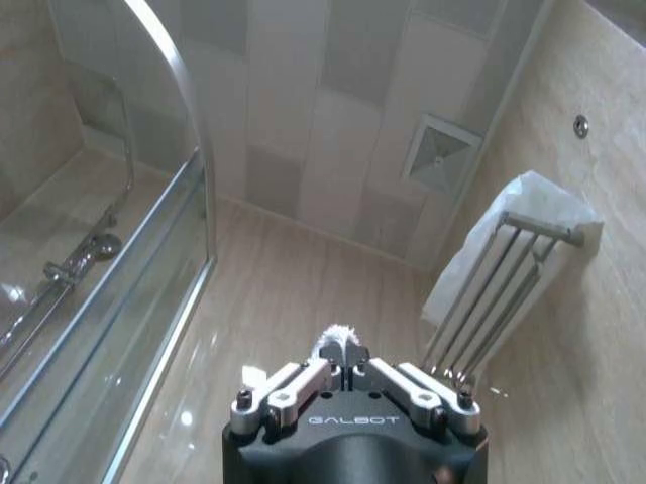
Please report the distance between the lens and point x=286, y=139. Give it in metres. 1.55
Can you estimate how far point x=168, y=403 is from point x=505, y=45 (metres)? 1.57
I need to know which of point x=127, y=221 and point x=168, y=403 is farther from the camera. point x=127, y=221
